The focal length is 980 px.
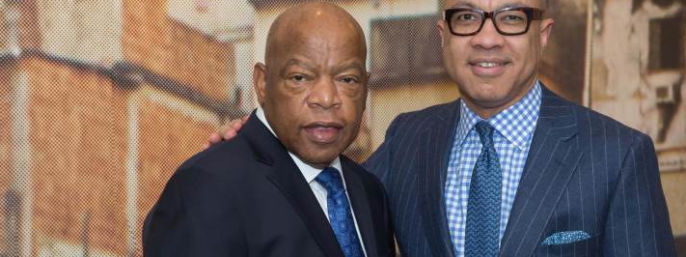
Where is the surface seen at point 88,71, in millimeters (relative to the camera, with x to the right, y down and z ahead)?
(-720, -162, 2791)

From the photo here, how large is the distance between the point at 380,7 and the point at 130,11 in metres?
0.82

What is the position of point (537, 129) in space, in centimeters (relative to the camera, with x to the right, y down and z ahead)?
(40, 0, 201)

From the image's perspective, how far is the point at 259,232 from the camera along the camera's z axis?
156cm

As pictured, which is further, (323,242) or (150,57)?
(150,57)

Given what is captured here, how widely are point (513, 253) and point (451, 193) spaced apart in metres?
0.21

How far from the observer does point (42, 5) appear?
2.74 m

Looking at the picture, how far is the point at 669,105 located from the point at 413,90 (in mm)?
1185

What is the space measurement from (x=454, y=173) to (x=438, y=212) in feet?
0.33

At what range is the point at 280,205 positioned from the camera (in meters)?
1.59

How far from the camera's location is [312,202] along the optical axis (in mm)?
1645

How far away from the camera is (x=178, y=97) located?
2.96 m

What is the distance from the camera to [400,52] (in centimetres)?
323

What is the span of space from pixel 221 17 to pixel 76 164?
24.6 inches

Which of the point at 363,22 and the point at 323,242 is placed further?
the point at 363,22

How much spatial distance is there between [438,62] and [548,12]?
1.74 ft

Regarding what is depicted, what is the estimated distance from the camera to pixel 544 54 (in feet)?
11.5

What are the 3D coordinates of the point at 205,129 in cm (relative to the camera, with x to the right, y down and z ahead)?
(-42, 0, 299)

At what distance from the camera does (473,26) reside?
202 centimetres

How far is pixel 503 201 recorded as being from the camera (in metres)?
2.00

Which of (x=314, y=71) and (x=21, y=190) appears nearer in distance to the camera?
(x=314, y=71)

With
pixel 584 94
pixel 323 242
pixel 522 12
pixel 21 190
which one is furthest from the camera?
pixel 584 94

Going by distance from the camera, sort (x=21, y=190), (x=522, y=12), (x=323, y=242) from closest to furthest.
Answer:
(x=323, y=242) < (x=522, y=12) < (x=21, y=190)
